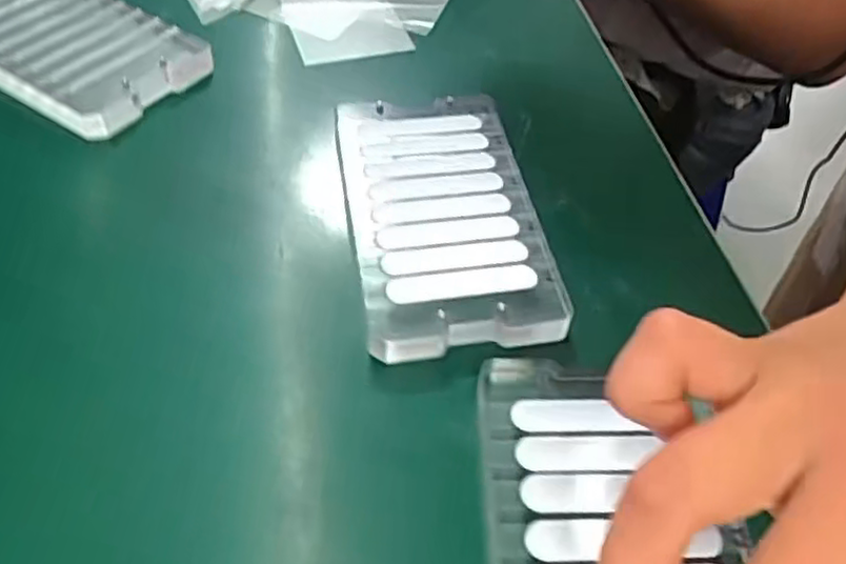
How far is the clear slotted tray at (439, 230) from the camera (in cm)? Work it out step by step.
Edge pixels: (381, 101), (421, 362)
Real span ≈ 10.0 cm
Span in the image = √((421 - 381)² + (362 - 101)²) = 264 px
Focal length ≈ 730 px
Distance = focal length · real span / span in the image = 730 · 10.0 / 264 = 27.7 cm
